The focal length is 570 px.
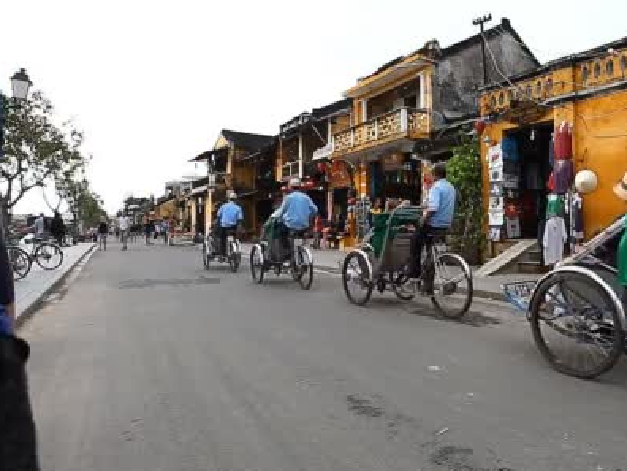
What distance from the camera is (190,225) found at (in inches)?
2043

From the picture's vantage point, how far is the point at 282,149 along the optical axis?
32.0 metres

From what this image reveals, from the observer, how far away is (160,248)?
29244 mm

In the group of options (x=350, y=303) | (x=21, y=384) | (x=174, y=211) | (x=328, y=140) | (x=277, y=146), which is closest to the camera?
(x=21, y=384)

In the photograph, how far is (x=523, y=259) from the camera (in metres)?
11.4

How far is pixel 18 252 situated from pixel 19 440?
40.7ft

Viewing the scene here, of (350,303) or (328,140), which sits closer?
(350,303)

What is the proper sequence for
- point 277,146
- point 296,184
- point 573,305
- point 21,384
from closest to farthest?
1. point 21,384
2. point 573,305
3. point 296,184
4. point 277,146

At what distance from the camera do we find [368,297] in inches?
297

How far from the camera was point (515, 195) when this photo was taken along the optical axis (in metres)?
12.8

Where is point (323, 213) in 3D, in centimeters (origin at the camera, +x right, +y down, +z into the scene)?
(55, -109, 2788)

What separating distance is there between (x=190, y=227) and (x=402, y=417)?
49233 millimetres

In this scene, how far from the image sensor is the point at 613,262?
14.0 feet

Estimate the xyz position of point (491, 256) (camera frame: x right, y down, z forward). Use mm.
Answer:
(4153, 477, 12899)

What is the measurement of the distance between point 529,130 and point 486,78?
212 inches

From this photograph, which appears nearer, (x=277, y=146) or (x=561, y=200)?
(x=561, y=200)

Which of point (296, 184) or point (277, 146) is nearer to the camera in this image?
point (296, 184)

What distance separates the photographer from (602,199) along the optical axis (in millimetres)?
10516

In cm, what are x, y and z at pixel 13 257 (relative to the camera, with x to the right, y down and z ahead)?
(-612, 45, 1241)

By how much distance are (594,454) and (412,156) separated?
16299mm

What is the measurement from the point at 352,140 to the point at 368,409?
18349 mm

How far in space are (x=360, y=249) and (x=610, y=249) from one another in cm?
372

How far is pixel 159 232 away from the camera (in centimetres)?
4409
